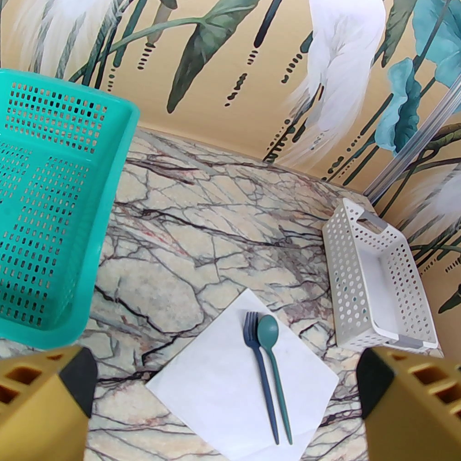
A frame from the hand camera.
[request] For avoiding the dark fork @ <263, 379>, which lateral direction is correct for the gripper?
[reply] Left.
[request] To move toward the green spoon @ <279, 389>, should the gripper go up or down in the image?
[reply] Down.
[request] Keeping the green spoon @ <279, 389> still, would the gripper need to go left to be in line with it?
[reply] Nope.
